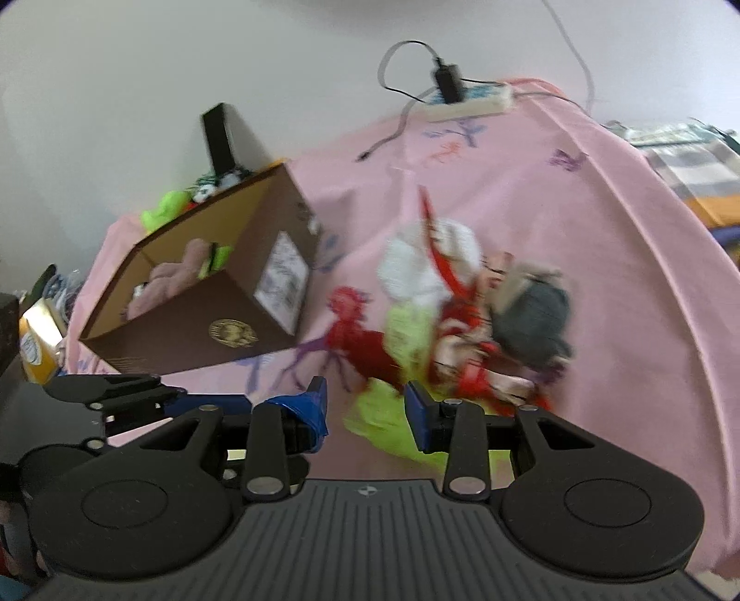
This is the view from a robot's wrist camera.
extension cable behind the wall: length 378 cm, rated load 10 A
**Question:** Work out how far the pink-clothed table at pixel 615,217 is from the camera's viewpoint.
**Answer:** Roughly 26.2cm.

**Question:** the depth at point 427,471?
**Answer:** Roughly 19.8cm.

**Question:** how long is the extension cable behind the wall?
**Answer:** 378 cm

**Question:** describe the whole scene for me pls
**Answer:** A black two-jaw gripper points at a blurry pile of soft toys in red, white, lime green and grey. To the left is an open brown box with a few plush items inside, and a white power strip with a black plug sits at the back. Everything is on a pink printed cloth against a pale wall.

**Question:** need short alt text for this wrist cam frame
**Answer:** Black gripper facing a pile of soft toys

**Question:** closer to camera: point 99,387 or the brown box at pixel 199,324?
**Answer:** Point 99,387.

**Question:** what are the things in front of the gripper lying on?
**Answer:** They're lying on a pink cloth with printed designs, spread over a table.

